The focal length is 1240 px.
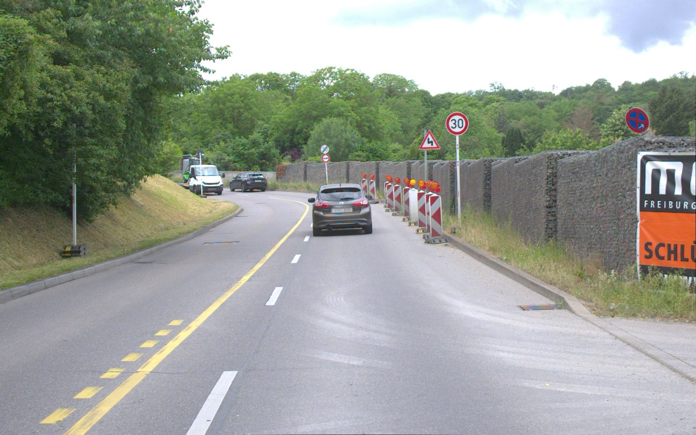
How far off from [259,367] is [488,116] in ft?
70.7

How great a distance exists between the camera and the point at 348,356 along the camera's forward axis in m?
11.5

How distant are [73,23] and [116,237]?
7.62 m

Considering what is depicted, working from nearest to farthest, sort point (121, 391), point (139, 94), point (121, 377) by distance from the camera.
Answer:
point (121, 391) → point (121, 377) → point (139, 94)

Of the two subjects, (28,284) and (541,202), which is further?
(541,202)

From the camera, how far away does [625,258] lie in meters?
17.1

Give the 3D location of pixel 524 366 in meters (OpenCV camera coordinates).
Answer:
(1.56, 1.33, 10.81)

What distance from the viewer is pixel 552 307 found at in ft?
51.0

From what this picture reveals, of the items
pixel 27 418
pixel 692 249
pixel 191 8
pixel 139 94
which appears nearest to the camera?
pixel 27 418

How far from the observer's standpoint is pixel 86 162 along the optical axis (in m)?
26.8

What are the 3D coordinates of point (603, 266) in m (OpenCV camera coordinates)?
(3.69, 0.77, 17.79)

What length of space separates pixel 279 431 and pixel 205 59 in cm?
2319

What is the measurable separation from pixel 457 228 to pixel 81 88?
13.2m

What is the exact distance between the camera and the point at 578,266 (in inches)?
736

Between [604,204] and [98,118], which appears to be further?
[98,118]

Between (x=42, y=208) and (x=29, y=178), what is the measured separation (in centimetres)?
316

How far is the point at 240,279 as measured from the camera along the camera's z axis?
70.7 ft

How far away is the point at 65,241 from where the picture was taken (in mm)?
28515

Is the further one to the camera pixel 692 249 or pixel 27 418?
pixel 692 249

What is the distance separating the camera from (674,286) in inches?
586

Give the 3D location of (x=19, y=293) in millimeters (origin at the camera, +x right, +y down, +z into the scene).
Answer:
(-4612, 1134, 17541)

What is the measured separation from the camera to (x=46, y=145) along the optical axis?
27182 millimetres

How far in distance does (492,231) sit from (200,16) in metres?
8.94
